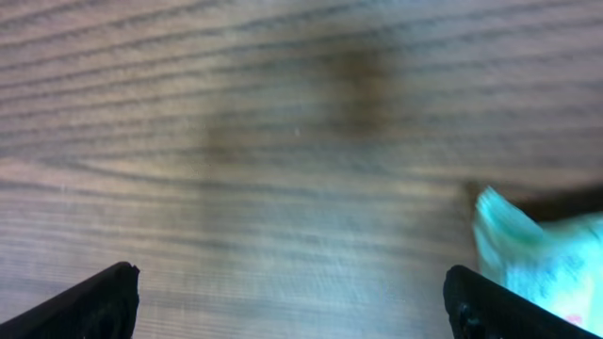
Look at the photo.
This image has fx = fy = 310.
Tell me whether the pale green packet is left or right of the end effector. right
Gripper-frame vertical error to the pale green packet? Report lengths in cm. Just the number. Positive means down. -0.4
